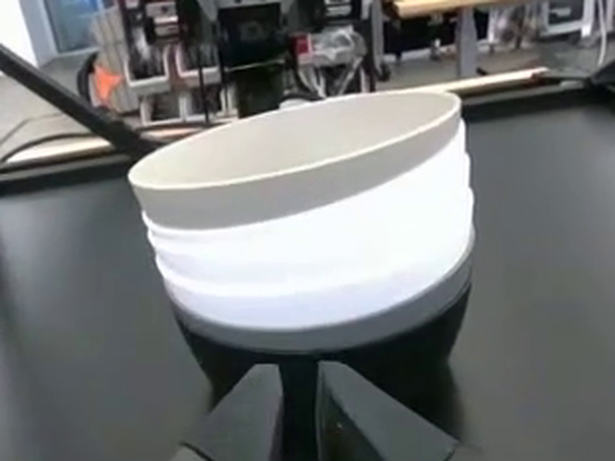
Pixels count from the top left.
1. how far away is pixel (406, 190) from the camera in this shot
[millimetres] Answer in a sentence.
That's 263 mm.
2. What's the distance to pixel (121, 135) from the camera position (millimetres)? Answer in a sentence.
The depth is 714 mm.
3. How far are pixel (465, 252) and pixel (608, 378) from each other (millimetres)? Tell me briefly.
About 101 mm, straight-line.
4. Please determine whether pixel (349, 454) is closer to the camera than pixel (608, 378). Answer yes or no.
Yes
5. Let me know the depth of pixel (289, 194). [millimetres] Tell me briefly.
About 249 mm from the camera.
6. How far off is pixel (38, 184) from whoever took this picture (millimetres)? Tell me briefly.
Roughly 719 mm from the viewpoint.
